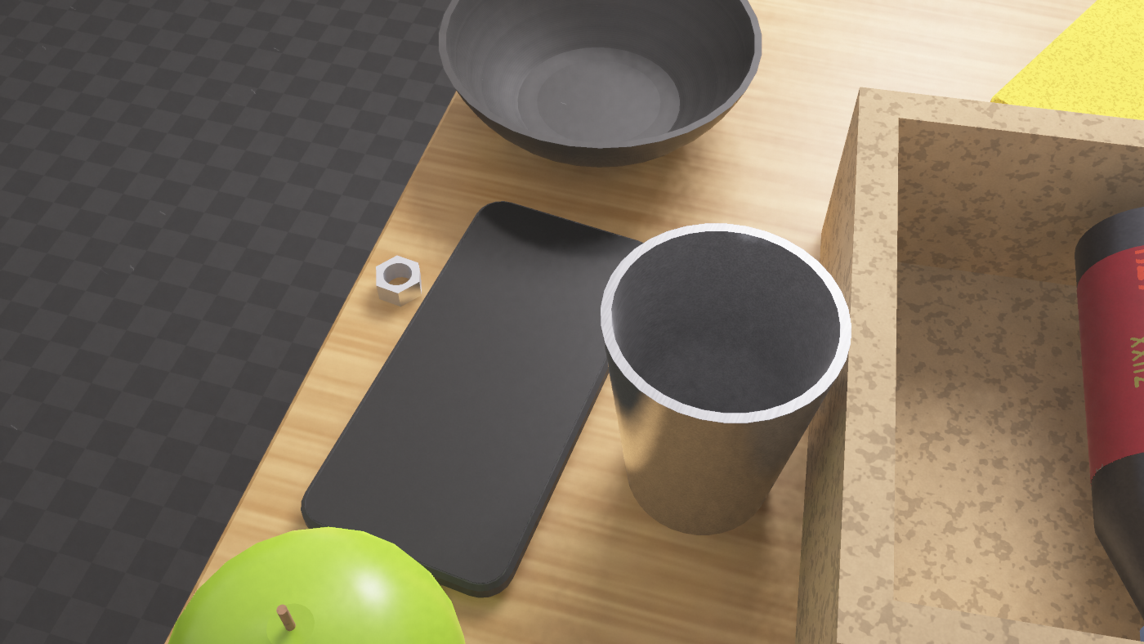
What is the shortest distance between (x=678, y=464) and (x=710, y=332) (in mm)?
57

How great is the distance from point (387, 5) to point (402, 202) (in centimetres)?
139.7

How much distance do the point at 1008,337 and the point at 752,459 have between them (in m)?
0.15

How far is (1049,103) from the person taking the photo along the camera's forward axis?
0.43 metres

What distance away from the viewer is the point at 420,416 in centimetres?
38.5

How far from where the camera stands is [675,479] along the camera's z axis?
0.33 m

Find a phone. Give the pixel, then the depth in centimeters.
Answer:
[478, 400], 38.9 centimeters

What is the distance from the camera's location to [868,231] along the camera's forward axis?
0.35 meters

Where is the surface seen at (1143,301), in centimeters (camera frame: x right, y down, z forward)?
(17.5, -0.6, 34.5)

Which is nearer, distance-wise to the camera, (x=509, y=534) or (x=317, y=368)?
(x=509, y=534)

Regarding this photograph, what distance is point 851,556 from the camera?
0.28 m

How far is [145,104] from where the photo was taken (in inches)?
64.02

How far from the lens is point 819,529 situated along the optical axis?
1.074 feet

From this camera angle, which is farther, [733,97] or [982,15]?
[982,15]

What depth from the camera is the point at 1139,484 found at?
0.32 meters

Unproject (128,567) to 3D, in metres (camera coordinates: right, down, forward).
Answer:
(-0.471, 0.261, 1.193)

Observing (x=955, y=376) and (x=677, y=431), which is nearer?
(x=677, y=431)

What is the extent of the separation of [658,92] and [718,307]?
165mm

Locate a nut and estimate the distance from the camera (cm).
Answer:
(393, 272), 42.9 cm
